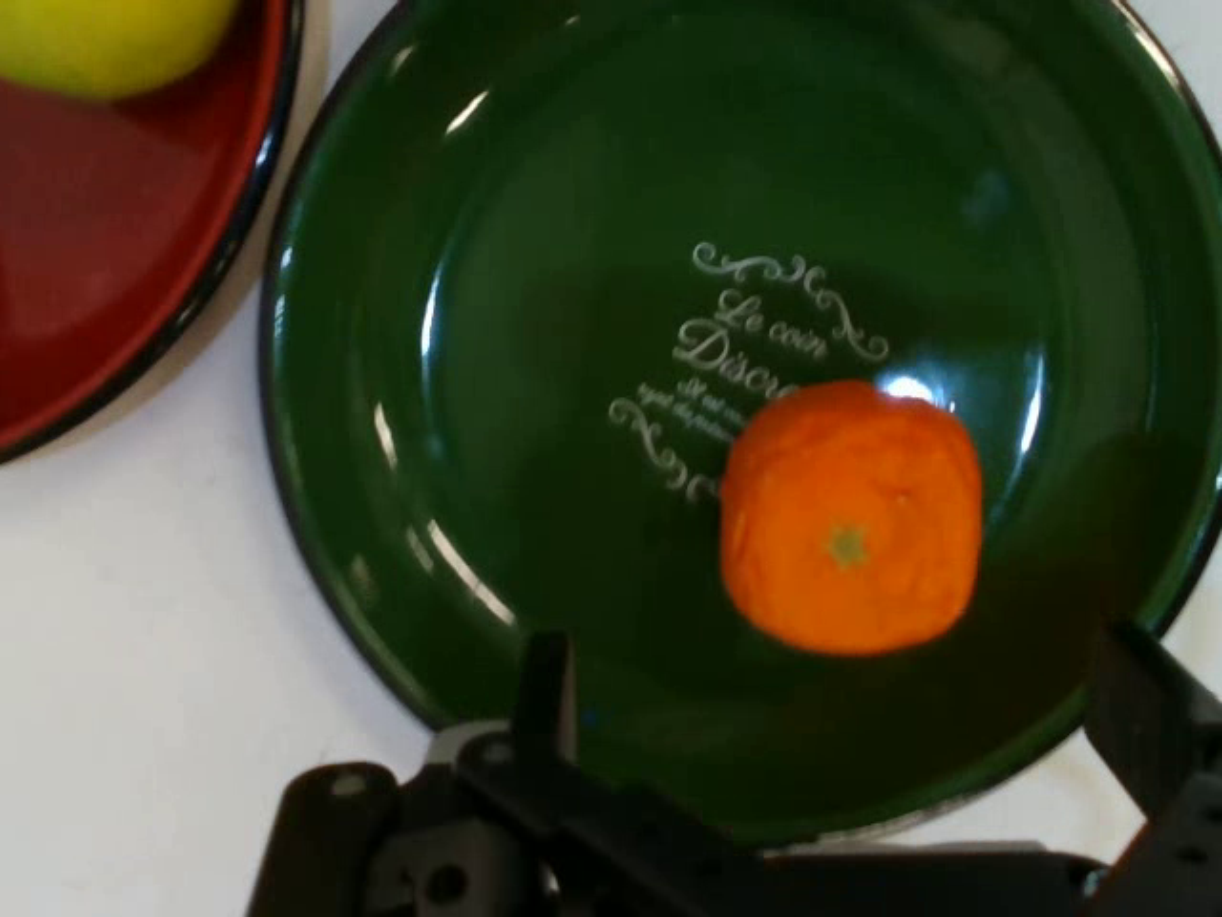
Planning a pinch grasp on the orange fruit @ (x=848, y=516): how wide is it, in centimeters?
roughly 6cm

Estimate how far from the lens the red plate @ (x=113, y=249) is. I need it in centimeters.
About 32cm.

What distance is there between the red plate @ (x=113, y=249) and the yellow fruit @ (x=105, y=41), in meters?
Roughly 0.07m.

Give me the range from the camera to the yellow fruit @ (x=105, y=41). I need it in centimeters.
About 26cm.

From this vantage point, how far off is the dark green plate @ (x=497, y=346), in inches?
Depth: 12in.

